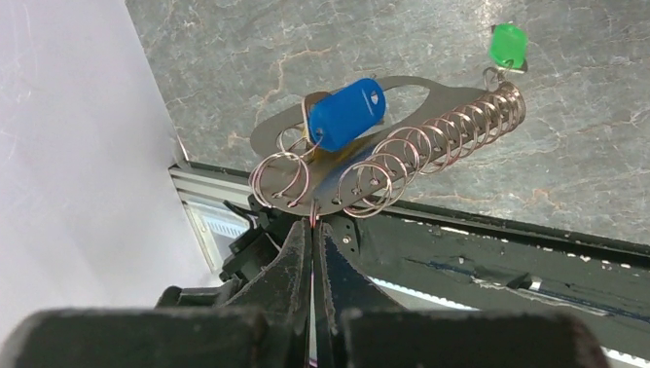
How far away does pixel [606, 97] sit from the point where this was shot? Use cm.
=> About 32.9 cm.
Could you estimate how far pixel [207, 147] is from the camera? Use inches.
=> It's about 26.8 in away.
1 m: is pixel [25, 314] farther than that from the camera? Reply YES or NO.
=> NO
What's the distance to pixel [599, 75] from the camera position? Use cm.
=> Looks like 32.4 cm.
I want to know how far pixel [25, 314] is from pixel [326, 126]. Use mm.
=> I'd say 678 mm.
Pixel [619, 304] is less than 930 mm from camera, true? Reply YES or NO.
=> YES
